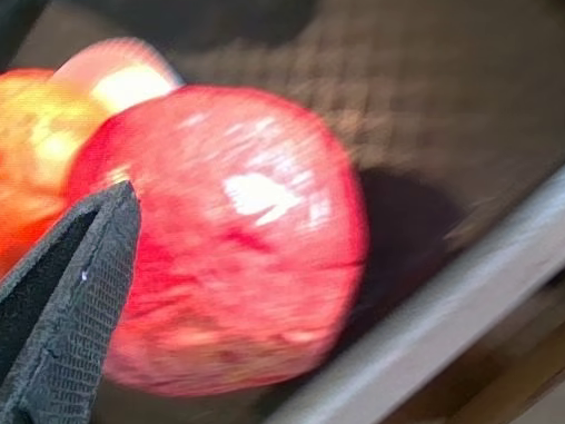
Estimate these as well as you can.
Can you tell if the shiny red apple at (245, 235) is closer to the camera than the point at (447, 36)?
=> yep
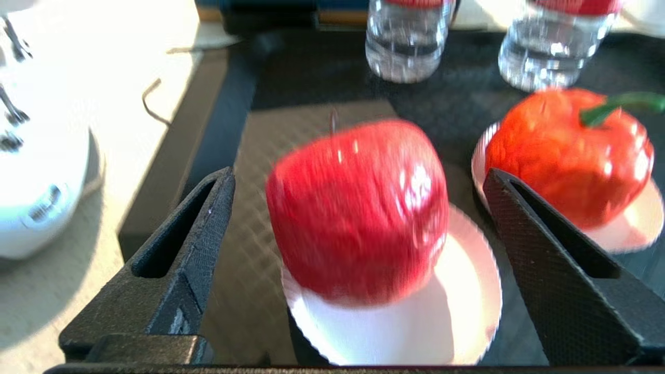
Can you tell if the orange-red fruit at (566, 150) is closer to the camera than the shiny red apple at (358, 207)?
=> nope
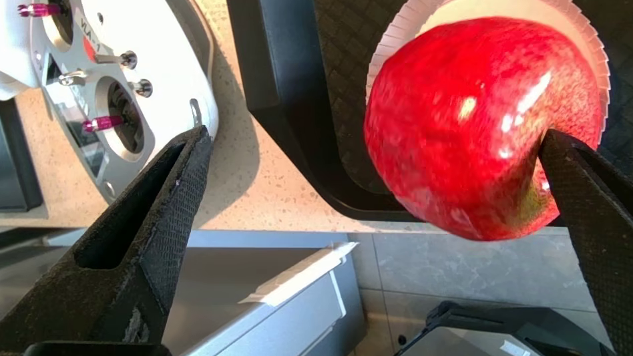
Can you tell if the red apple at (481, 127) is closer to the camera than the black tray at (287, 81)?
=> yep
